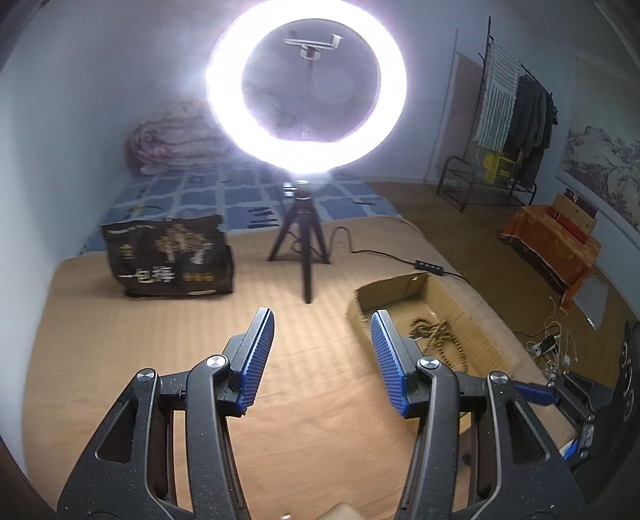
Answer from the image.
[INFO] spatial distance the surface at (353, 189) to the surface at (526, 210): 129 centimetres
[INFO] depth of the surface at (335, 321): 39 centimetres
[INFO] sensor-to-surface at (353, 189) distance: 89 centimetres
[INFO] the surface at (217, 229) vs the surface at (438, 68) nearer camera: the surface at (217, 229)
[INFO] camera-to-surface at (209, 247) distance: 36 centimetres
